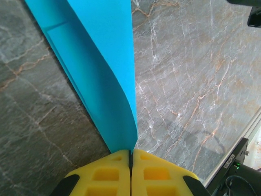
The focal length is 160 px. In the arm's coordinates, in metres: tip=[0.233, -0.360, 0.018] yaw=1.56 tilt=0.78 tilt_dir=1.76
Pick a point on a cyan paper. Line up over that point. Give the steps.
Cyan paper: pixel (102, 61)
Going straight down, the gripper lands at: (122, 152)
Gap right in the picture ≈ -0.015 m
Gap up in the picture ≈ 0.056 m
Picture right, in the arm's axes = (cos(yaw), sin(yaw)) = (cos(1.56), sin(1.56)) = (0.011, 1.000)
Picture up, in the arm's axes = (-sin(yaw), cos(yaw)) = (-1.000, 0.011)
Move = gap right × picture right + gap up × picture up = -0.015 × (0.011, 1.000) + 0.056 × (-1.000, 0.011) = (-0.056, -0.014) m
Target = tip + move = (0.233, -0.360) + (-0.056, -0.014) = (0.177, -0.374) m
Length of the move = √((-0.056)² + (-0.014)²) = 0.058 m
Already lined up (within 0.02 m)? 0.058 ≥ 0.02, so no
